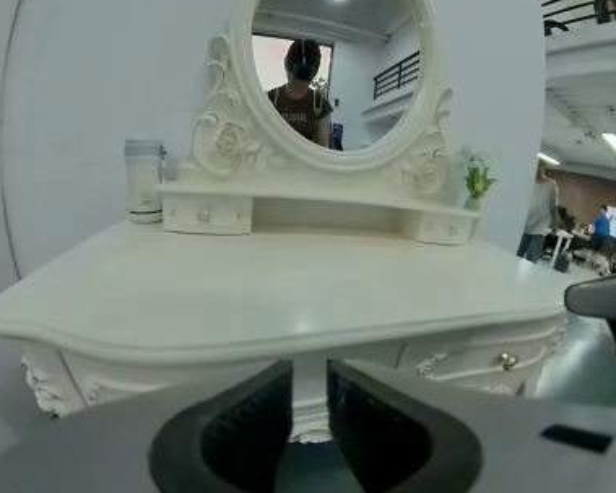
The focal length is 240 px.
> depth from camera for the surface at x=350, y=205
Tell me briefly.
Maybe 56.2 centimetres.
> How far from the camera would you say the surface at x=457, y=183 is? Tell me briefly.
Close to 62.6 centimetres.
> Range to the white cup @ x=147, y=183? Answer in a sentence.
The camera is 43.9 centimetres from the white cup @ x=147, y=183.
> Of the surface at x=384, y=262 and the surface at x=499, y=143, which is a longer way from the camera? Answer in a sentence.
The surface at x=499, y=143 is more distant.
